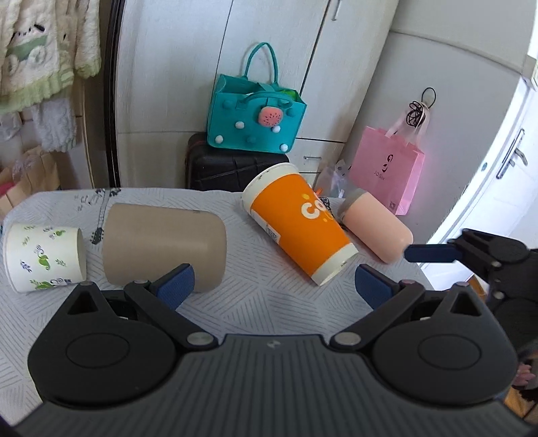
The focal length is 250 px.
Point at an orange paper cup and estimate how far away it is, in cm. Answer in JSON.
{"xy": [299, 226], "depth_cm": 25.9}
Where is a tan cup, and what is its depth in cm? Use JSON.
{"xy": [164, 246], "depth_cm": 18.3}
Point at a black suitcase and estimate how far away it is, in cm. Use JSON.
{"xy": [231, 168], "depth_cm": 78.5}
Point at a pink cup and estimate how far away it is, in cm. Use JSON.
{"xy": [376, 232], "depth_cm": 32.3}
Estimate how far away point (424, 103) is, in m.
0.77
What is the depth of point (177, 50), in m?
0.66
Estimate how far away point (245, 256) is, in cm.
27.8
